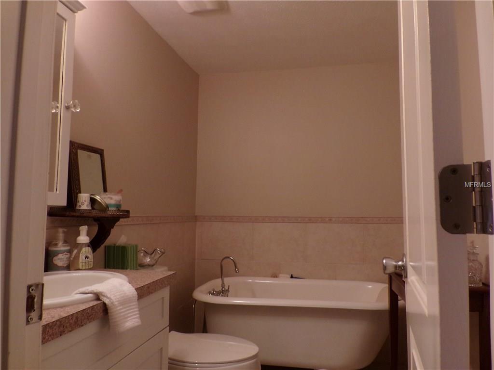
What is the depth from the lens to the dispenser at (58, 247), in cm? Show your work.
Edge pixels: (60, 228), (58, 271)
Physical size across the line of sight ≈ 15.8 cm
Size in the image = sqrt((60 - 58)^2 + (271 - 228)^2) = 43 px
Focal length ≈ 370 px
Distance = focal length * physical size / size in the image = 370 * 15.8 / 43 = 136.0 cm
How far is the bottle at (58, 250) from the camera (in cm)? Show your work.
Edge pixels: (59, 228), (58, 271)
Physical size across the line of sight ≈ 15.8 cm
Size in the image = sqrt((59 - 58)^2 + (271 - 228)^2) = 43 px
Distance = focal length * physical size / size in the image = 370 * 15.8 / 43 = 136.0 cm
